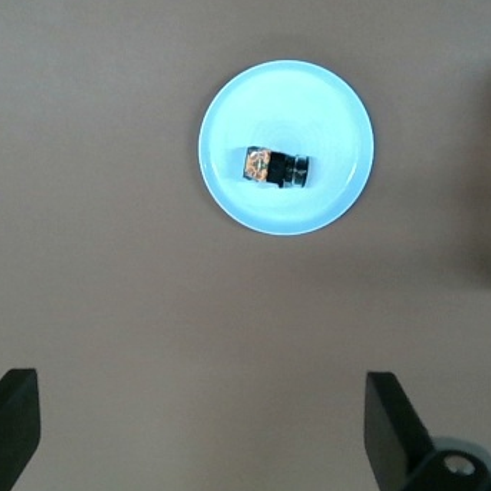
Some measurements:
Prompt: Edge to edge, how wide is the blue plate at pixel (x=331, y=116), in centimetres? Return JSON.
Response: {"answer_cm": 18.8}

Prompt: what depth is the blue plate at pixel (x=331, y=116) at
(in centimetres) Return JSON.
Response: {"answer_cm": 59.8}

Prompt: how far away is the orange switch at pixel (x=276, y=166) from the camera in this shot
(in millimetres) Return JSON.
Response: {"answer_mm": 578}

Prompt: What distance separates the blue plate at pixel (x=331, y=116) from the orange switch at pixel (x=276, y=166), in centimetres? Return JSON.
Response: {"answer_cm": 8.4}

